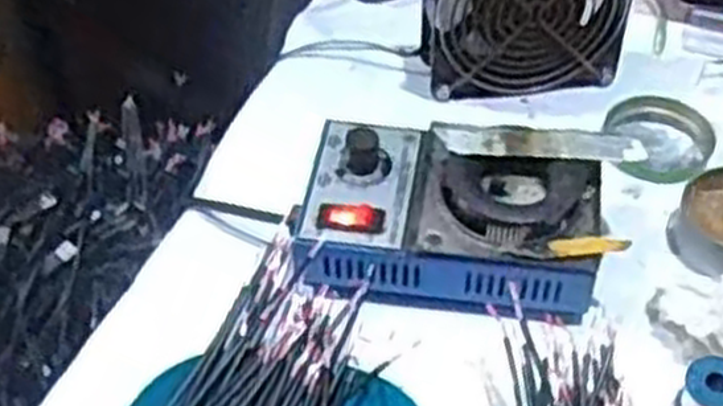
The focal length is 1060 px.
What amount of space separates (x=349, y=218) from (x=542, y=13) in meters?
0.180

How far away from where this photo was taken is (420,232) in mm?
519

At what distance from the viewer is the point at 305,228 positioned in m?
0.526

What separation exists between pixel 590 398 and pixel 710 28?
34.1 centimetres

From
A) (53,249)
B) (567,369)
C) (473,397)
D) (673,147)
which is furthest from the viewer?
(53,249)

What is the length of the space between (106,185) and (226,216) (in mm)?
321

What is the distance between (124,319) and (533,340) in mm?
208

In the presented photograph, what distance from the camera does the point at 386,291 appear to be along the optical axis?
1.650 feet

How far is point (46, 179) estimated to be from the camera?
34.33 inches

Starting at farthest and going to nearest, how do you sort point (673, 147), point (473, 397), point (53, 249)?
1. point (53, 249)
2. point (673, 147)
3. point (473, 397)

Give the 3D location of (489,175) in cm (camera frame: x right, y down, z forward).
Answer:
(6.4, -1.4, 53.0)

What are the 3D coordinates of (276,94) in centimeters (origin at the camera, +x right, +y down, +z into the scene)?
(-4.9, -6.4, 64.2)

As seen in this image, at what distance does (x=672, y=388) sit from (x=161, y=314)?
25.7 cm

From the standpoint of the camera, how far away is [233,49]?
85.8cm

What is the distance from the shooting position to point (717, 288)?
51.3 cm

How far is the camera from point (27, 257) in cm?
84.4

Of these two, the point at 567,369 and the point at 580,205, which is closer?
the point at 567,369

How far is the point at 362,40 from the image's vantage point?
2.210ft

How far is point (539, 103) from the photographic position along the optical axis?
645 millimetres

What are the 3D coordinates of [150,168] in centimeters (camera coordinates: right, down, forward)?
(-17.1, -2.8, 90.2)

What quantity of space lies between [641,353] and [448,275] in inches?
4.24

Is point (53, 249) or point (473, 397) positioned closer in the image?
point (473, 397)
